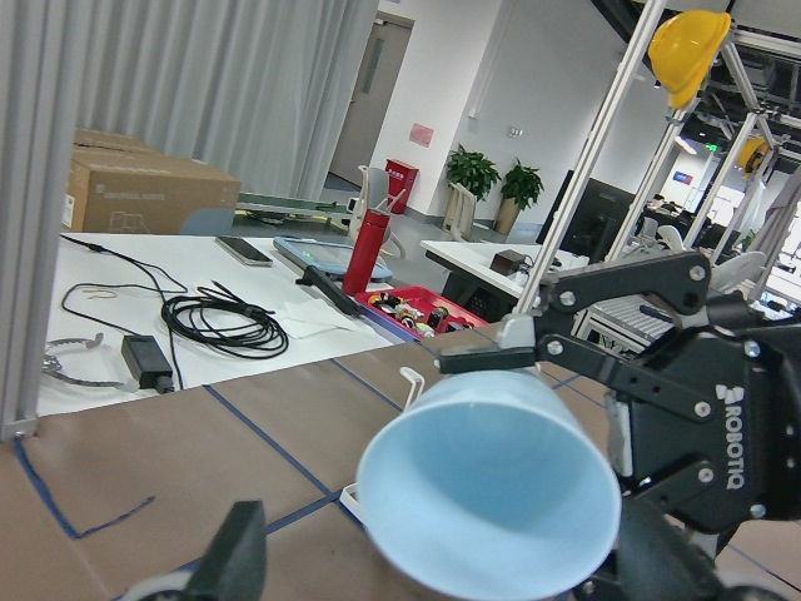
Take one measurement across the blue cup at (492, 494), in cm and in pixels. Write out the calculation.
Real size ≈ 7.1 cm
Edges: (398, 567), (580, 428)
Size in the image = √((580 − 398)² + (567 − 428)²) = 229 px
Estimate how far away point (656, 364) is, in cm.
22.1
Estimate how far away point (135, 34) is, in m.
3.279
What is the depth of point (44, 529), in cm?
47.7
